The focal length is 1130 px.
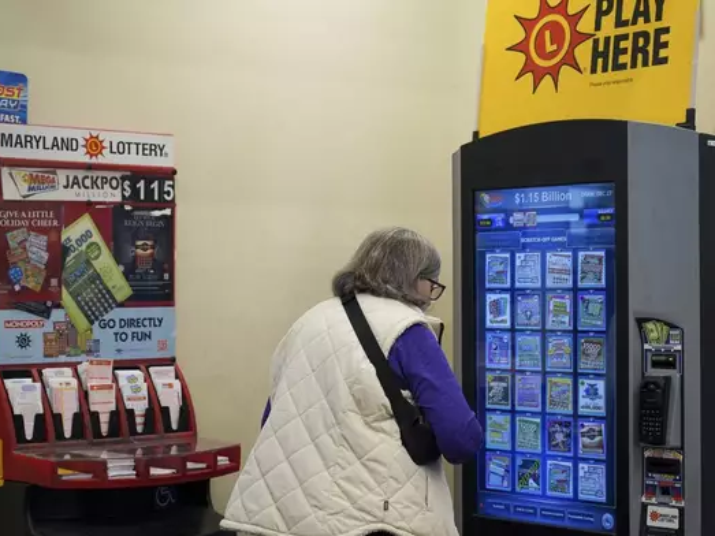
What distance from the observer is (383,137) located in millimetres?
5163

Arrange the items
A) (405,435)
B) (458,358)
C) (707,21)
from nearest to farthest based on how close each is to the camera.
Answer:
(405,435) < (458,358) < (707,21)

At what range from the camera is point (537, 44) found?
4.05 metres

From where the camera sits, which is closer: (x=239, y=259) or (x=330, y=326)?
(x=330, y=326)

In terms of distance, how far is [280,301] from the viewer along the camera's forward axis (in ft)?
16.1

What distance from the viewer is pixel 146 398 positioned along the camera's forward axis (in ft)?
14.0

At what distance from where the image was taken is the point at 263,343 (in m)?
4.86

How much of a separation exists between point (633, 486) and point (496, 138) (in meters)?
1.17

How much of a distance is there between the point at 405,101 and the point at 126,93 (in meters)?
1.34

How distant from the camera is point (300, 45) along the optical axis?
16.2 feet

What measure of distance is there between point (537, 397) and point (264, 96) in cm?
199

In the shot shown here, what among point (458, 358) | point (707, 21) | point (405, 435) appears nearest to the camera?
point (405, 435)

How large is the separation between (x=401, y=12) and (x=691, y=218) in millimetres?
2261

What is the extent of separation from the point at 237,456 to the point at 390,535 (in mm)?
1091

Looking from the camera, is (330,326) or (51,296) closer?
(330,326)

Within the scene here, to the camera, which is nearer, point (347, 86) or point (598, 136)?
point (598, 136)

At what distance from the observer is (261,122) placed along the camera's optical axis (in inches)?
191

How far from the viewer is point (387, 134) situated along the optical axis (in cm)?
517

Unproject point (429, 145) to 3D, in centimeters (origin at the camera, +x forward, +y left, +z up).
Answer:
(529, -34, 58)

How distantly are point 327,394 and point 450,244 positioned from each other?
2279 mm

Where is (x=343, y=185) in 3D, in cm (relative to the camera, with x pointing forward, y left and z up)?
(506, 6, 37)

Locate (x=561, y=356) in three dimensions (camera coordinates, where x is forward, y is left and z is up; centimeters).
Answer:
(350, -64, -28)

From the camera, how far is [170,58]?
4633 millimetres
